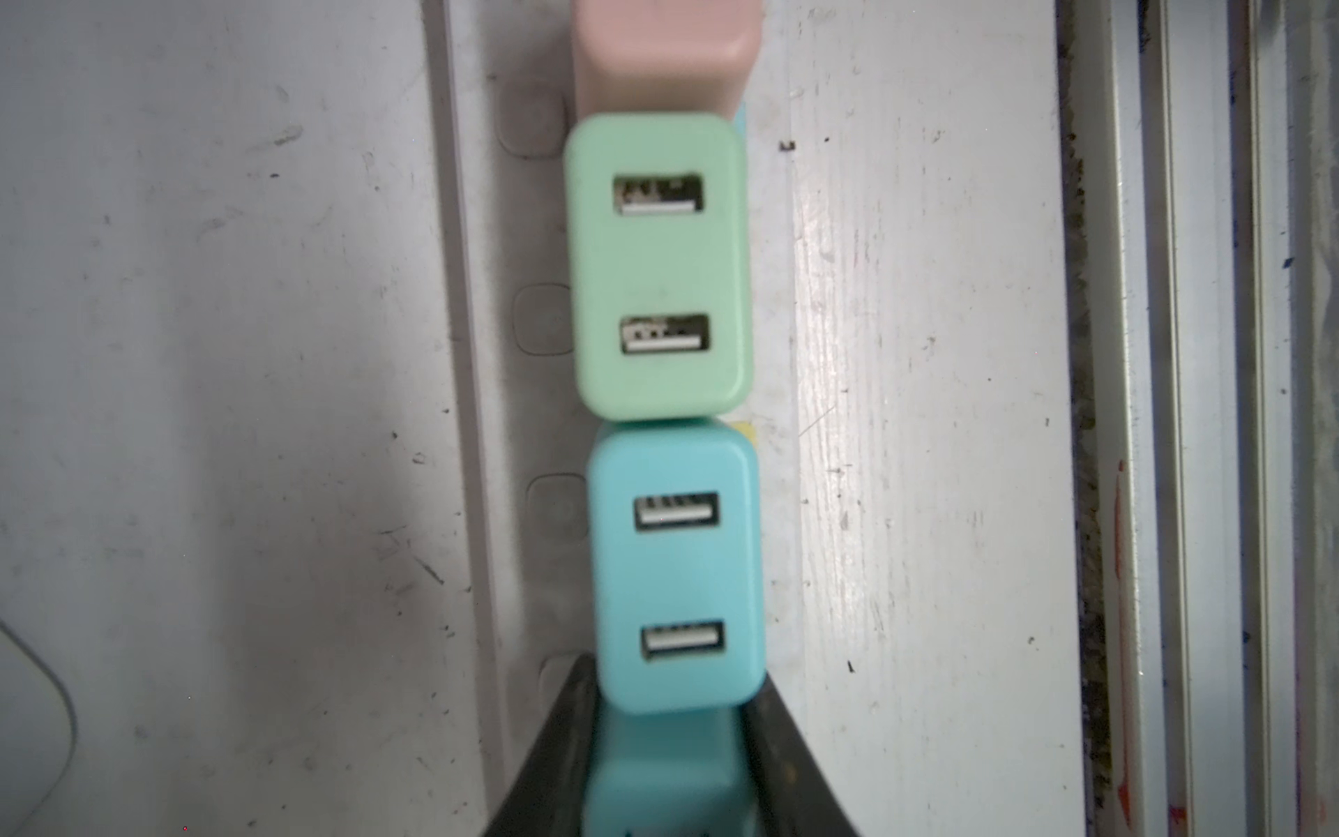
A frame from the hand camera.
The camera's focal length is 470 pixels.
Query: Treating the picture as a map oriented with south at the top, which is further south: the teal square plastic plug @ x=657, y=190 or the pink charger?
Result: the pink charger
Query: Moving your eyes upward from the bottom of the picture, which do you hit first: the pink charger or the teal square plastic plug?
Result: the teal square plastic plug
